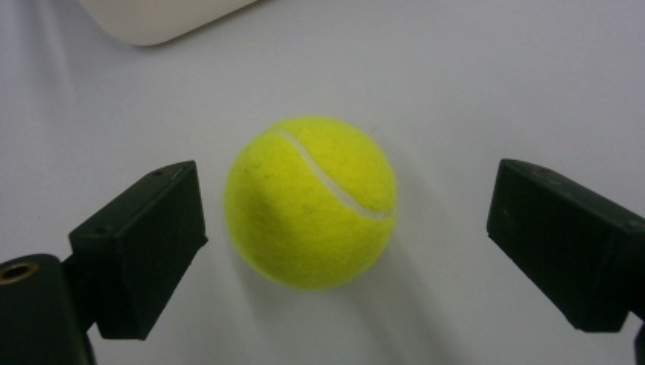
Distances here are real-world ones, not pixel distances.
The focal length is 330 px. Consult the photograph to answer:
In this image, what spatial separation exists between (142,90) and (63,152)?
58mm

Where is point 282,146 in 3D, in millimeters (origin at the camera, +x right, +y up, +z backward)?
(-13, 12, -112)

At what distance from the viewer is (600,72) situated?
0.198 metres

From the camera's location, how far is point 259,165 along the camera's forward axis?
0.360ft

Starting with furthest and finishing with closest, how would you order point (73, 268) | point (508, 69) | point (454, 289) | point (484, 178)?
point (508, 69) → point (484, 178) → point (454, 289) → point (73, 268)

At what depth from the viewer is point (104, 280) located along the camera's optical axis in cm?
6.4

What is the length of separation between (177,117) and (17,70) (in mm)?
128

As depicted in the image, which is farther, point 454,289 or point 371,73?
point 371,73

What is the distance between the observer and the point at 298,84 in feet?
0.675

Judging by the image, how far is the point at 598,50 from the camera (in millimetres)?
205

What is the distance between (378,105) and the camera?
0.196m

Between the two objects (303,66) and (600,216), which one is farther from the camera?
(303,66)

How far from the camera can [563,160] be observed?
17.3 centimetres

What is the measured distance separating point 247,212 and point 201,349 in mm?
75

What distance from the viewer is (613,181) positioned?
0.545ft

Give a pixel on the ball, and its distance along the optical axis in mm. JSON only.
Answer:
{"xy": [309, 201], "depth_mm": 108}

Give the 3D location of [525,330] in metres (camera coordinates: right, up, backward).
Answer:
(0.086, -0.063, -0.139)

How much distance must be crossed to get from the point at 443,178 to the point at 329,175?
0.087 meters
